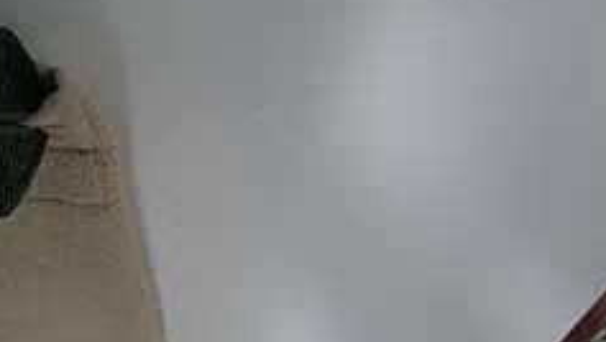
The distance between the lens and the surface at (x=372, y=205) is 0.326 m.
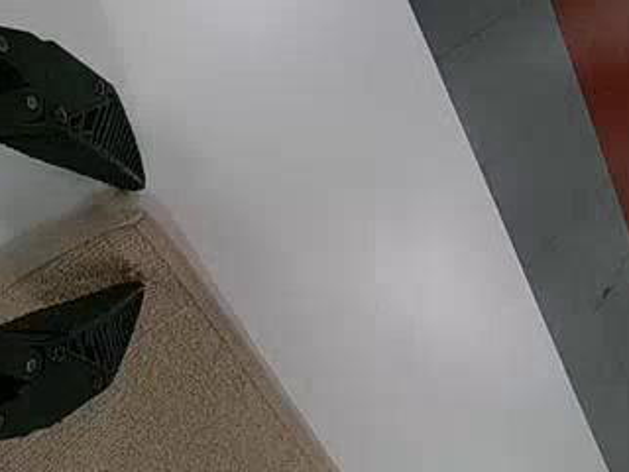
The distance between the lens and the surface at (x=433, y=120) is 0.281 m.
